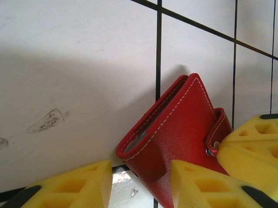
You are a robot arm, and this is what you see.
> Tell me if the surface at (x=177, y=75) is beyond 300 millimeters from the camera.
No
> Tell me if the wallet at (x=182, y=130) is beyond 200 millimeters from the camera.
No
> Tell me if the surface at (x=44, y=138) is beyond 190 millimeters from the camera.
No
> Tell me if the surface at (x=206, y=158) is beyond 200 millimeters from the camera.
No
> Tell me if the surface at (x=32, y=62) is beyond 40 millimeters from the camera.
Yes
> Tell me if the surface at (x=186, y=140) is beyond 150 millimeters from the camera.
No
